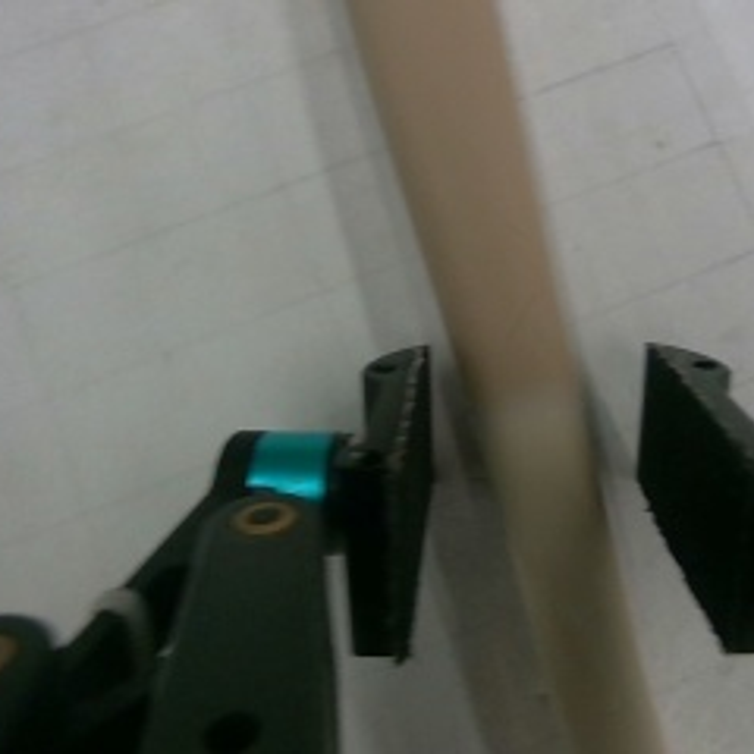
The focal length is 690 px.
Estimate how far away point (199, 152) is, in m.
0.12
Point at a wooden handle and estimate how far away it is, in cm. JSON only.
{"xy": [494, 315], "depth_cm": 9.1}
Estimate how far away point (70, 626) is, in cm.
10.6
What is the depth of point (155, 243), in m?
0.11
